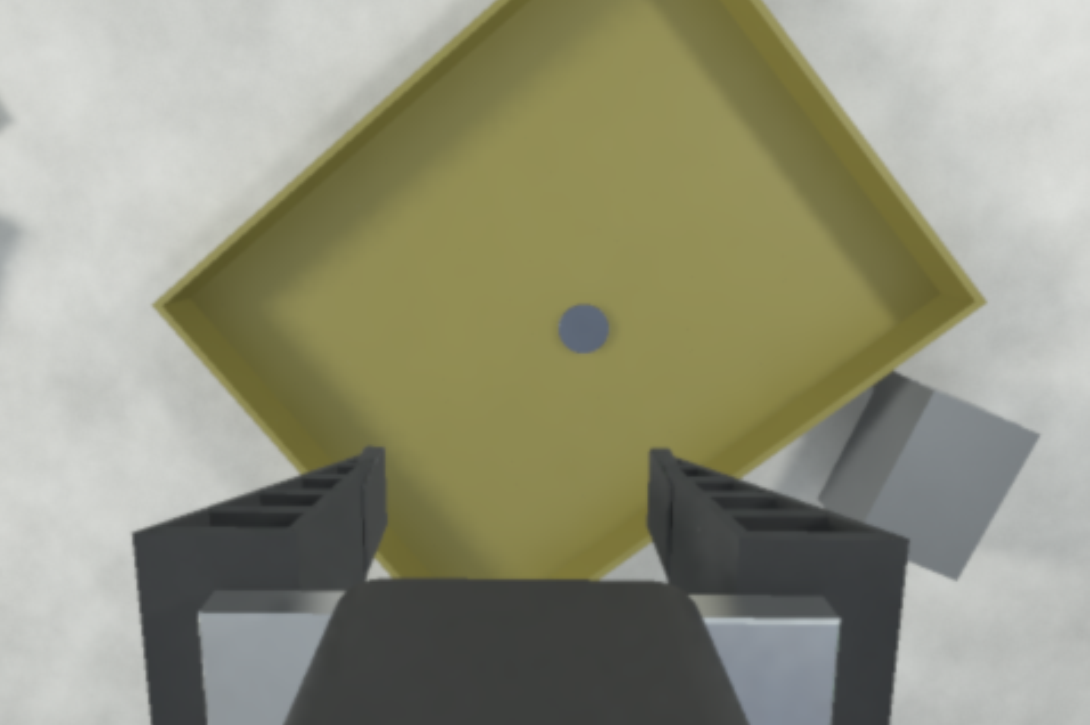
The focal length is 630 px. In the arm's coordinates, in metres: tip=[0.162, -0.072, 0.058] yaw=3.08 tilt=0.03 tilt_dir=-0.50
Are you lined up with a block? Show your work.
Block: at (926, 470)
Where the gripper would land: (526, 346)
Error right in the image ≈ 0.166 m
Error up in the image ≈ -0.044 m
Image right, in the arm's axes = (cos(yaw), sin(yaw)) = (cos(3.08), sin(3.08)) = (-0.998, 0.062)
Image up, in the arm's axes = (-sin(yaw), cos(yaw)) = (-0.062, -0.998)
Move = error right * image right + error up * image up = 0.166 * (-0.998, 0.062) + (-0.044) * (-0.062, -0.998) = (-0.163, 0.054) m
Goal = tip + move = (0.162, -0.072) + (-0.163, 0.054) = (-0.001, -0.018) m
Length of the move = sqrt((-0.163)^2 + 0.054^2) = 0.172 m
Lined up (within 0.02 m)? 0.172 >= 0.02, so no
